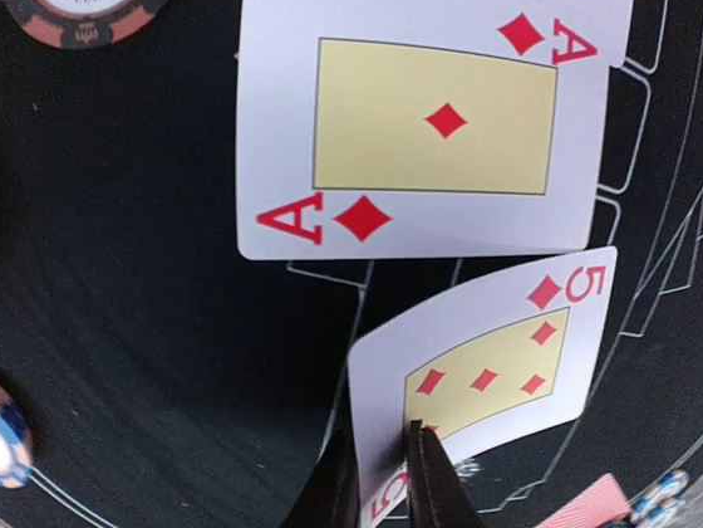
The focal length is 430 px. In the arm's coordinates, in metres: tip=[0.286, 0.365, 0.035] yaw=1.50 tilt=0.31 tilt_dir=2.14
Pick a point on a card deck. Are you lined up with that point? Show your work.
Card deck: at (421, 113)
Where the gripper would land: (370, 409)
Error right in the image ~ 0.012 m
Error up in the image ~ 0.075 m
Image right, in the arm's axes = (cos(yaw), sin(yaw)) = (cos(1.50), sin(1.50)) = (0.071, 0.997)
Image up, in the arm's axes = (-sin(yaw), cos(yaw)) = (-0.997, 0.071)
Move = error right * image right + error up * image up = 0.012 * (0.071, 0.997) + 0.075 * (-0.997, 0.071) = (-0.074, 0.017) m
New position = tip + move = (0.286, 0.365) + (-0.074, 0.017) = (0.212, 0.382) m
Length of the move = sqrt((-0.074)**2 + 0.017**2) = 0.076 m
Lined up (within 0.02 m)? 0.076 >= 0.02, so no
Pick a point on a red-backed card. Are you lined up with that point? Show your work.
Red-backed card: at (601, 503)
Where the gripper would land: (370, 409)
Error right in the image ~ 0.107 m
Error up in the image ~ -0.089 m
Image right, in the arm's axes = (cos(yaw), sin(yaw)) = (cos(1.50), sin(1.50)) = (0.071, 0.997)
Image up, in the arm's axes = (-sin(yaw), cos(yaw)) = (-0.997, 0.071)
Move = error right * image right + error up * image up = 0.107 * (0.071, 0.997) + (-0.089) * (-0.997, 0.071) = (0.096, 0.100) m
New position = tip + move = (0.286, 0.365) + (0.096, 0.100) = (0.382, 0.465) m
Length of the move = sqrt(0.096**2 + 0.100**2) = 0.139 m
Lined up (within 0.02 m)? 0.139 >= 0.02, so no
